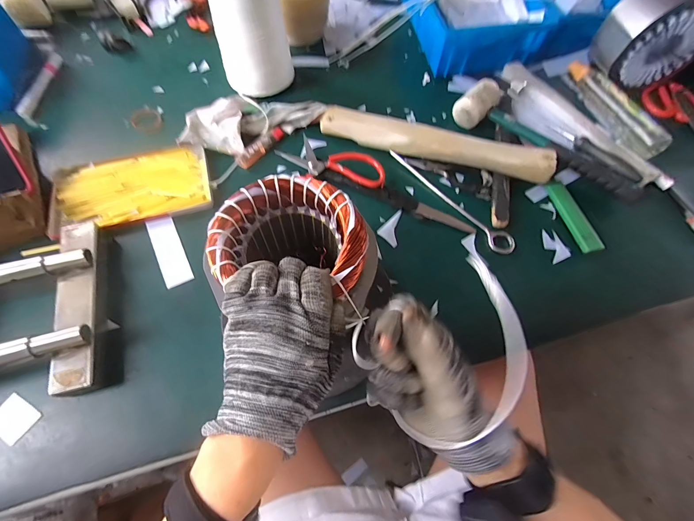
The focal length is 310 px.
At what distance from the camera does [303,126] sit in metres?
0.503

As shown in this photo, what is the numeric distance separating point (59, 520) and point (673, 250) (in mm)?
994

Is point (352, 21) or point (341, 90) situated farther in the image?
point (352, 21)

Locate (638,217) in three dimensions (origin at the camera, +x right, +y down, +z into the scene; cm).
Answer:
(39.3, -5.8, 42.4)

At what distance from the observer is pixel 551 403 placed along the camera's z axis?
0.917 m

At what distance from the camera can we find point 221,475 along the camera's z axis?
19.6 cm

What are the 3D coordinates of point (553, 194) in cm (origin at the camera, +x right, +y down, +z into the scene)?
(29.7, -9.4, 45.1)

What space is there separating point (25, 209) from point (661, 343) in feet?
5.383

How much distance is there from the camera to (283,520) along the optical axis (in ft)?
1.347

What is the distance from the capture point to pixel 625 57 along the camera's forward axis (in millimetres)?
493

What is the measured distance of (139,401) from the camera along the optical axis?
32.8cm

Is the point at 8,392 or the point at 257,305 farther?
the point at 8,392

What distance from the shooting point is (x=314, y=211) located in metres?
0.300

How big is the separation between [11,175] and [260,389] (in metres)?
0.452

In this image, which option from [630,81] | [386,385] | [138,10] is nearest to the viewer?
[386,385]

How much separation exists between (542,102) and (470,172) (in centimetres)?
21.2

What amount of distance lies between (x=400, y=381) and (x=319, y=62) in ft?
1.895

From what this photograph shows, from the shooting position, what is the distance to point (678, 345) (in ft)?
3.453

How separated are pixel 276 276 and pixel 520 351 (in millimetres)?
169

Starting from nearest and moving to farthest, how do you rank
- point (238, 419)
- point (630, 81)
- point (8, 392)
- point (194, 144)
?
point (238, 419)
point (8, 392)
point (194, 144)
point (630, 81)

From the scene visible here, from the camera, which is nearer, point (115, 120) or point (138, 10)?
point (115, 120)

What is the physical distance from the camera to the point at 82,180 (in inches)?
17.20

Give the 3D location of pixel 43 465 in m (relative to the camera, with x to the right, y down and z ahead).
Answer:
(-0.289, 0.195, 0.299)
